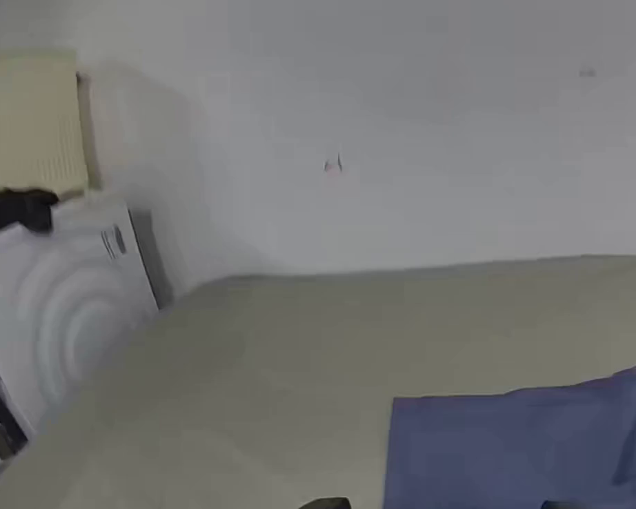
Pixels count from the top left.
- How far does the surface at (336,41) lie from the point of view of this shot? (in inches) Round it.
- about 36 in
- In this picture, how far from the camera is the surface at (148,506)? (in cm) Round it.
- about 35 cm
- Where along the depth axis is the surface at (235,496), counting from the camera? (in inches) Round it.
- about 13 in
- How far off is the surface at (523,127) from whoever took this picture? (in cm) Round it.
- about 83 cm
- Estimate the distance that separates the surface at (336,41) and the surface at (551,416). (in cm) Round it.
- about 95 cm
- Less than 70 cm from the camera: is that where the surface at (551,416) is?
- yes
